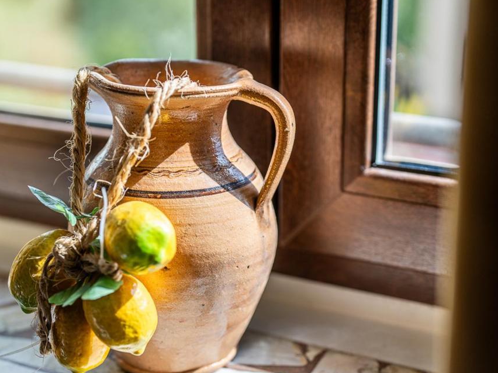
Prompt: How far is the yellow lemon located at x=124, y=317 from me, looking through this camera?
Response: about 80.0 cm

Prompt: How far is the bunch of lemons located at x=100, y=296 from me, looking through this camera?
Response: about 79.1 cm

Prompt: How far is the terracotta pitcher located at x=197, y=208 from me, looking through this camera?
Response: about 87.5 cm

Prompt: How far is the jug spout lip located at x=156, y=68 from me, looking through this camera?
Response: about 95.3 cm

